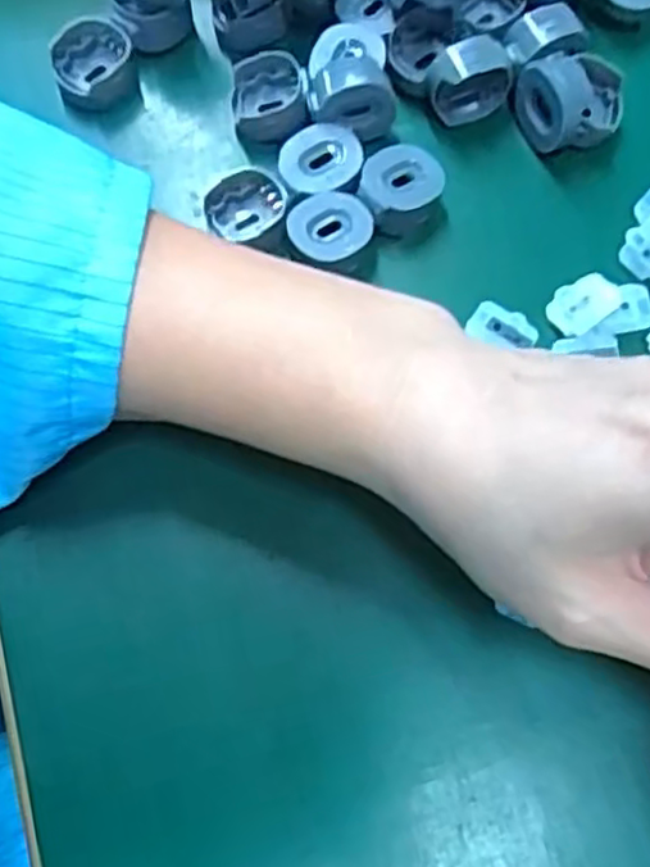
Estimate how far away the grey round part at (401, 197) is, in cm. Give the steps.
Edges: (401, 143), (401, 240)
Physical size ≈ 3.3 cm
Size in the image = 240 - 143 = 97 px
Focal length ≈ 850 px
Depth = focal length × physical size / size in the image = 850 × 3.3 / 97 = 28.9 cm
